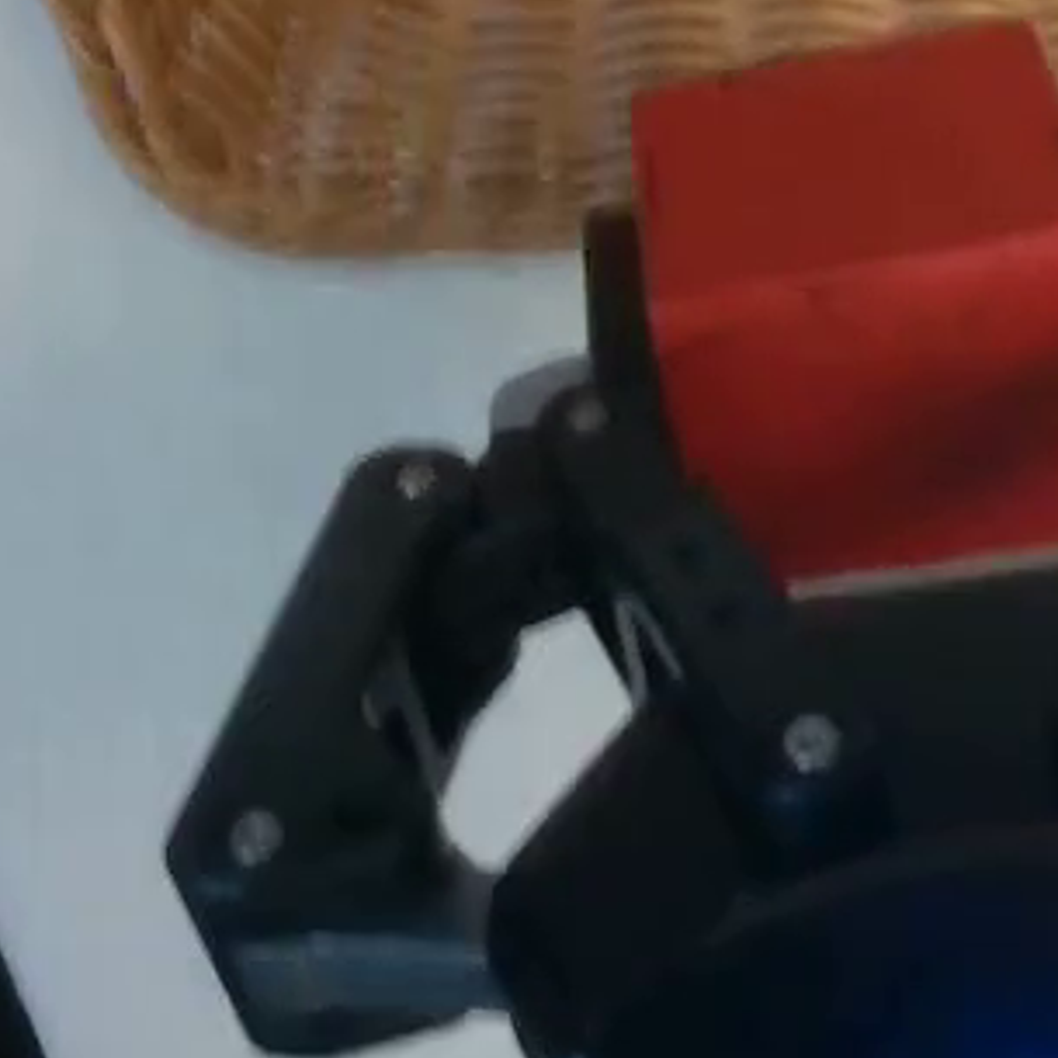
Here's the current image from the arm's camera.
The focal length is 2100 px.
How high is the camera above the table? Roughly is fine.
It's 15 inches up.

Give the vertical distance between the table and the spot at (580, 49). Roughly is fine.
It's 1 inch up.

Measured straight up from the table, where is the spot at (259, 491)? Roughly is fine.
Its height is 0 inches.

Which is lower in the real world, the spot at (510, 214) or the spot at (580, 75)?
It's the spot at (580, 75).

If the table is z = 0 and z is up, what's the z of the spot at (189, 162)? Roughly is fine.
Its height is 2 inches.

